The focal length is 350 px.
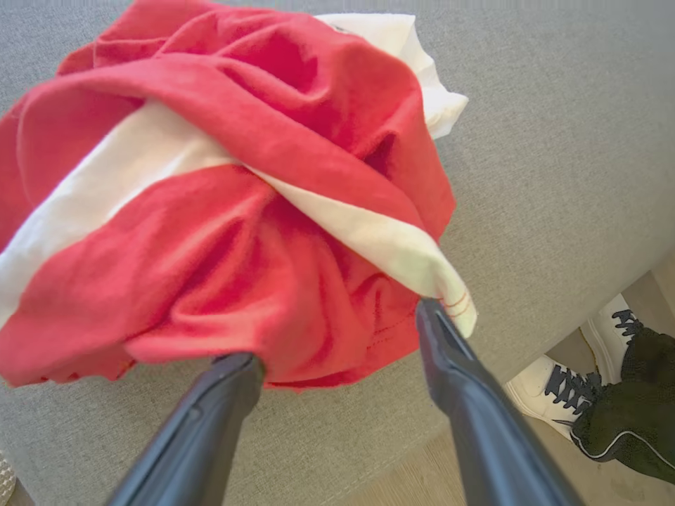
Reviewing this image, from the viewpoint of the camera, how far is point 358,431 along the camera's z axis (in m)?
0.224

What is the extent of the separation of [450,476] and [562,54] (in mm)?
664

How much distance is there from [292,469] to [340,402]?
4.8cm

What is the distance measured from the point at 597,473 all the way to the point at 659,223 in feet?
2.077

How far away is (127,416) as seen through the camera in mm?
195

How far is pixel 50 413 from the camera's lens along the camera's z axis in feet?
0.630

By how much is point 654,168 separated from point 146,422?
51.6 centimetres

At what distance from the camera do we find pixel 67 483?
0.189m

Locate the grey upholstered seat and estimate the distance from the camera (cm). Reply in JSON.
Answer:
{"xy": [596, 141], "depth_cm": 34.1}

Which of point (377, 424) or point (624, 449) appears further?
point (624, 449)

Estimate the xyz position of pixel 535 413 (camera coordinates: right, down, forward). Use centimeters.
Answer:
(36.8, 29.9, 63.4)

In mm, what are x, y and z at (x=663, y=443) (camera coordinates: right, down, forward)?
(472, 276, 475)

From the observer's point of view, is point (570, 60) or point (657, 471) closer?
point (570, 60)

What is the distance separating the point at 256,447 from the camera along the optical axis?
20.7cm

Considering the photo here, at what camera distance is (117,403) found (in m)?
0.195

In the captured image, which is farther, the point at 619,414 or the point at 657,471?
the point at 619,414

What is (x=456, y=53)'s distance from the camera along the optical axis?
312mm

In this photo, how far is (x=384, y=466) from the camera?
0.227 metres
